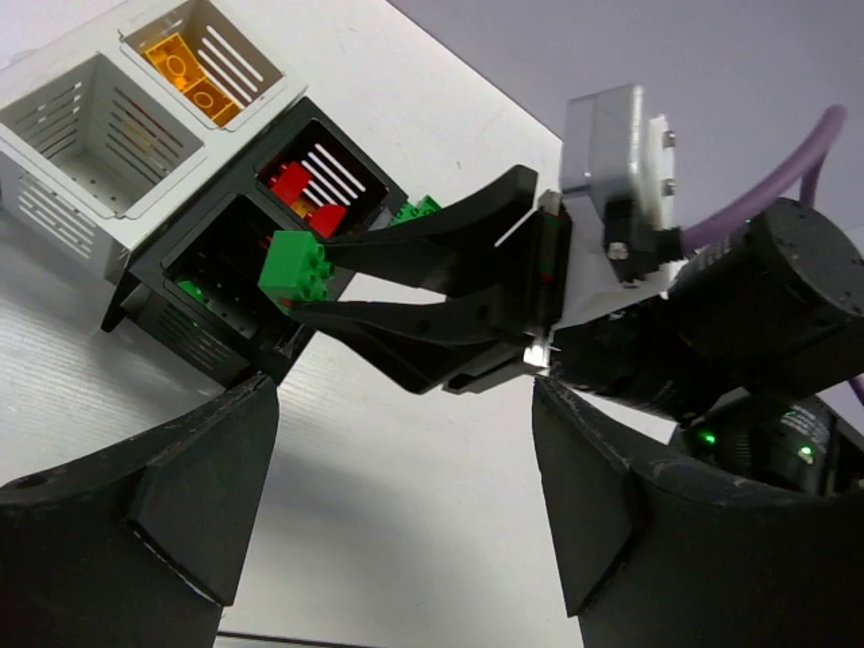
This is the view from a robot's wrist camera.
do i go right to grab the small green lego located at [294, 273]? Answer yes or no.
no
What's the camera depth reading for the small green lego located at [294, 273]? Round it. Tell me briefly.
Roughly 10 in from the viewpoint.
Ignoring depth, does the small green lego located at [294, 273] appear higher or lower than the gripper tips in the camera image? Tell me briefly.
In the camera image, the small green lego located at [294, 273] appears higher than the gripper tips.
